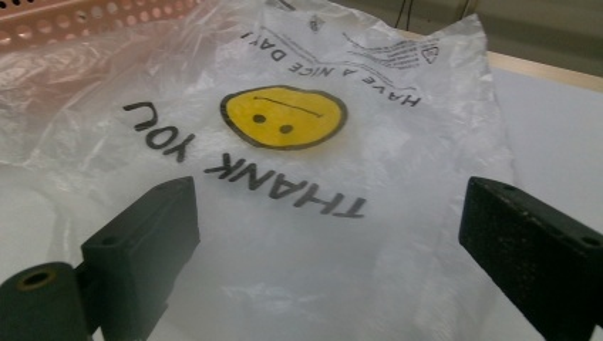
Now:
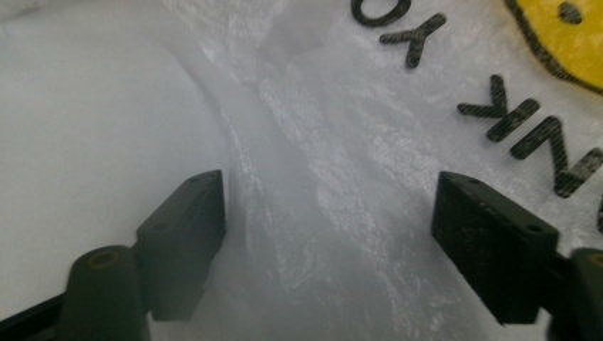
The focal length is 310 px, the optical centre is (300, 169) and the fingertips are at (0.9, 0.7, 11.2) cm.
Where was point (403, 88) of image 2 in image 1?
[175, 172]
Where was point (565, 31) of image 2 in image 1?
[257, 127]
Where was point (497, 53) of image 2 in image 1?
[226, 142]
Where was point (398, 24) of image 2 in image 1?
[172, 144]
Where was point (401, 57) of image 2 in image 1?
[174, 158]
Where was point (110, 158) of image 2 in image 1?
out of view
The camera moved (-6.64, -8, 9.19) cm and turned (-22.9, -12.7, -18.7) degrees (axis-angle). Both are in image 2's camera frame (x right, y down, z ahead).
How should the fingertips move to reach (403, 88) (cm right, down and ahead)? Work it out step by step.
Match in image 1: (175, 172)
Lens distortion: small
Without the rotation = (175, 172) rotated by (22.9, 12.7, 18.7) degrees = (267, 15)
Parallax in x = 267 - 403 = -136 px
Pixels from centre = 267 - 300 = -33 px
Depth = (focal length * move right - pixels from centre * move ahead) / parallax = (310 * (-6.64) - (-33) * 9.19) / (-136) = (-2058.4 - (-303.27)) / (-136) = -1755.13 / (-136) = 12.9 cm
Right of the camera = (x - centre x) * depth / focal length = (403 - 300) * 12.9 / 310 = 4.3 cm
Down from the camera = (y - centre y) * depth / focal length = (88 - 169) * 12.9 / 310 = -3.4 cm
Offset = (right, down, depth) - fingertips = (4.3, -3.4, 12.9) - (0.9, 0.7, 11.2) = (3.4, -4.1, 1.7) cm
Between the fingers? no
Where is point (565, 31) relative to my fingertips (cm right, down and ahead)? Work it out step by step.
Match in image 1: (257, 127)
Lens distortion: small
Without the rotation = (257, 127) rotated by (22.9, 12.7, 18.7) degrees = (365, -15)
Parallax in x = 365 - 565 = -200 px
Pixels from centre = 365 - 300 = 65 px
Depth = (focal length * move right - pixels from centre * move ahead) / parallax = (310 * (-6.64) - 65 * 9.19) / (-200) = (-2058.4 - 597.35) / (-200) = -2655.75 / (-200) = 13.3 cm
Right of the camera = (x - centre x) * depth / focal length = (565 - 300) * 13.3 / 310 = 11.4 cm
Down from the camera = (y - centre y) * depth / focal length = (31 - 169) * 13.3 / 310 = -5.9 cm
Offset = (right, down, depth) - fingertips = (11.4, -5.9, 13.3) - (0.9, 0.7, 11.2) = (10.5, -6.6, 2.1) cm
Between the fingers? no
